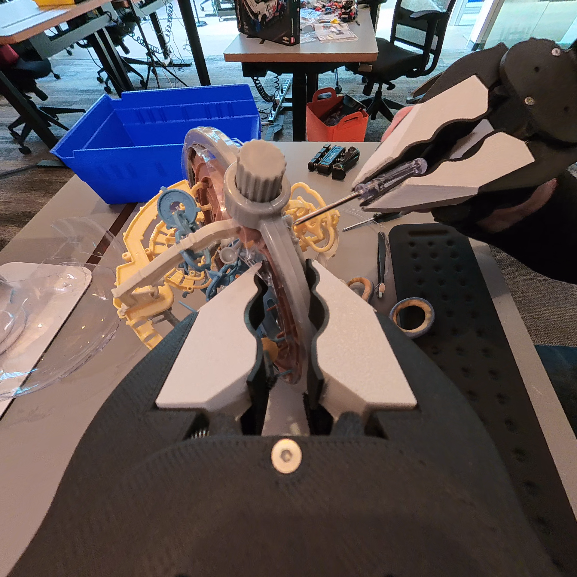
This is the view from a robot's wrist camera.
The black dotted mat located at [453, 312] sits 0.273 m from the camera.
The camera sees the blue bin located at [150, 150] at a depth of 0.352 m.
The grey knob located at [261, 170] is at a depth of 0.094 m.
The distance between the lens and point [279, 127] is 2.094 m.
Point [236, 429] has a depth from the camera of 0.057 m.
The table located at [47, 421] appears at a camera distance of 0.252 m.
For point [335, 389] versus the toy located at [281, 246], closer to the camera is point [335, 389].
